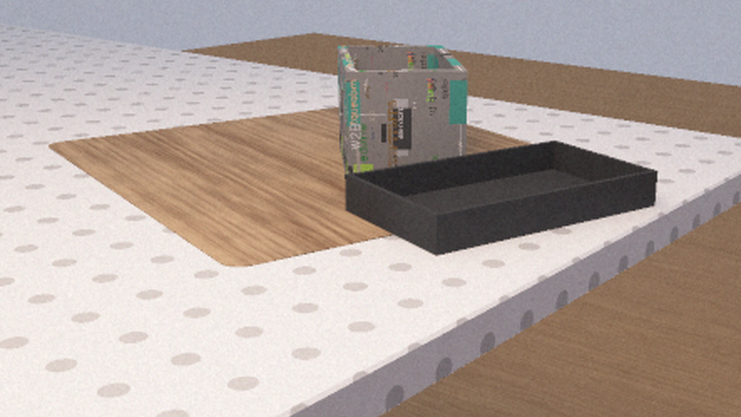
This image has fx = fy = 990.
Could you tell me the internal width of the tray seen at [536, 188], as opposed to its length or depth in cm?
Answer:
10.2
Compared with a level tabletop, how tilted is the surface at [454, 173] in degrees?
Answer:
90
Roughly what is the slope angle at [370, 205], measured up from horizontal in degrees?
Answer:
90
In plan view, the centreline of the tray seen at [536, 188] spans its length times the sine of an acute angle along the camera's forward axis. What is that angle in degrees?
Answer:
31
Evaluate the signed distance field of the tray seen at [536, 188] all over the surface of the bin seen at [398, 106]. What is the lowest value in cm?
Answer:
0.5
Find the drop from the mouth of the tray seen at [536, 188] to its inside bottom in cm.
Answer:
2.2
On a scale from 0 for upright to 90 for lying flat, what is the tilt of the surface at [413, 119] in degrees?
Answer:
0
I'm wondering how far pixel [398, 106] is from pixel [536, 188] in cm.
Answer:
11.8
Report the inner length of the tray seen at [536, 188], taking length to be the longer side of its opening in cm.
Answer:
18.3
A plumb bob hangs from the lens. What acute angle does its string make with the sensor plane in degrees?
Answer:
17
